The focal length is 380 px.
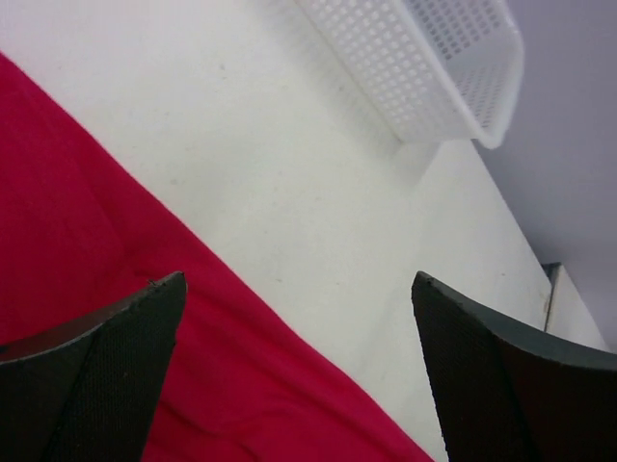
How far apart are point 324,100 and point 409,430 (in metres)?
0.335

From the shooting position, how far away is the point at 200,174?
272 mm

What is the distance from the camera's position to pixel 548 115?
0.550 metres

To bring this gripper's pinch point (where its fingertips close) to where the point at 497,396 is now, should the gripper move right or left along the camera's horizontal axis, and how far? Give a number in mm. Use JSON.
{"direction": "right", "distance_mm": 48}

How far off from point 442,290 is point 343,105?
31.4 cm

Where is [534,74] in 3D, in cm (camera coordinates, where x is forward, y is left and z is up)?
(52.5, -31.1, 22.6)

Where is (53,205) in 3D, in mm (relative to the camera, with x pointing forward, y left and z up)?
(205, 144, 16)

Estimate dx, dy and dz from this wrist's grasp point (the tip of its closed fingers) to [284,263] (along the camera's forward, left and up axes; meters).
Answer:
(0.158, 0.016, 0.001)

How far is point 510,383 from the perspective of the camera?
7.6cm

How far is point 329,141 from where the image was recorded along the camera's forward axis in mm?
368

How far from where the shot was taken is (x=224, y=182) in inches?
11.20

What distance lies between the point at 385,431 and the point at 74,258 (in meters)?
0.287

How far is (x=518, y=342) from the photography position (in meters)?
0.079

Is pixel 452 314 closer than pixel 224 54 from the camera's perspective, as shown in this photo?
Yes

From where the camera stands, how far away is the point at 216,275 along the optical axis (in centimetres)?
26.0

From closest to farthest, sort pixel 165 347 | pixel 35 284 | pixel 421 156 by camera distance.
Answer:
pixel 165 347 → pixel 35 284 → pixel 421 156

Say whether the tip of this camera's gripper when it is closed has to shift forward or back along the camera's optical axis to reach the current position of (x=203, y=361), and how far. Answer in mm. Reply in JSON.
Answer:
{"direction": "forward", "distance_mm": 94}

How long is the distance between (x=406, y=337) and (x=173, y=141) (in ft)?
0.939

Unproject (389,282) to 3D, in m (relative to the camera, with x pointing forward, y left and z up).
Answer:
(0.386, -0.077, -0.050)

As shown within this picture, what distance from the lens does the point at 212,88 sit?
293 mm

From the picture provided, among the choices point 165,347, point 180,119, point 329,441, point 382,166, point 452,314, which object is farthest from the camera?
point 382,166

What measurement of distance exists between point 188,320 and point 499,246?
0.491 m

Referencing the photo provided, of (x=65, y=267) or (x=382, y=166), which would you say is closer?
(x=65, y=267)

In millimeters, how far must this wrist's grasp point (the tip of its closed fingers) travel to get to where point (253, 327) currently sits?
135

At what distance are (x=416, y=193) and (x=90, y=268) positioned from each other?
352mm

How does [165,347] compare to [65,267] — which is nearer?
[165,347]

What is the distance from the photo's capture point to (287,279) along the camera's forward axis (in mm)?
305
